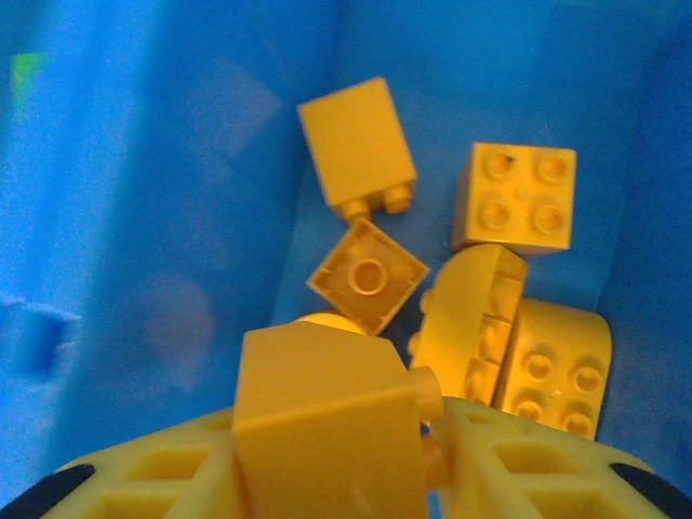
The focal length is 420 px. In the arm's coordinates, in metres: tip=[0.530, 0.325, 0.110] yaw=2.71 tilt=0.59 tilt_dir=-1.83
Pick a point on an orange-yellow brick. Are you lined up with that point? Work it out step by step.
Orange-yellow brick: at (325, 416)
Going straight down, the gripper lands at: (352, 419)
Offset right in the picture ≈ 0.000 m
Offset up in the picture ≈ 0.008 m
Picture right, in the arm's axes = (cos(yaw), sin(yaw)) = (cos(2.71), sin(2.71)) = (-0.908, 0.418)
Picture up, in the arm's axes = (-sin(yaw), cos(yaw)) = (-0.418, -0.908)
Move = offset right · picture right + offset up · picture up = 0.000 · (-0.908, 0.418) + 0.008 · (-0.418, -0.908) = (-0.003, -0.007) m
Target = tip + move = (0.530, 0.325) + (-0.003, -0.007) = (0.527, 0.318) m
Distance to move = √((-0.003)² + (-0.007)²) = 0.008 m
Lined up (within 0.02 m)? 0.008 < 0.02, so yes
